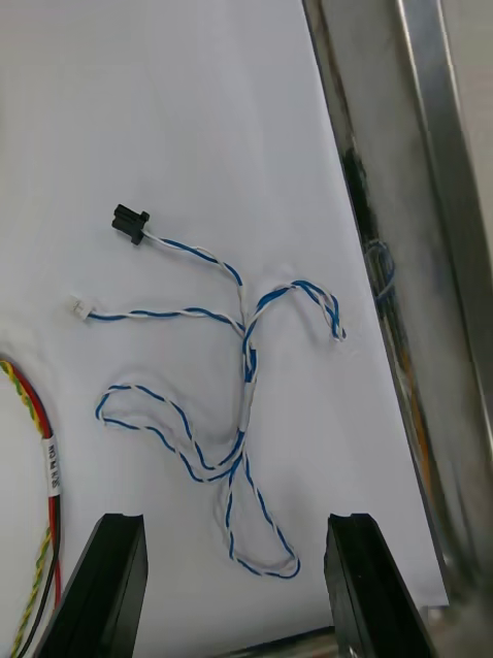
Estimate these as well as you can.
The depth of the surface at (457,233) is 5.3 inches.
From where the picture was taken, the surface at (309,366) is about 5.7 inches away.
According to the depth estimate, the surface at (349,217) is 5.3 inches from the camera.
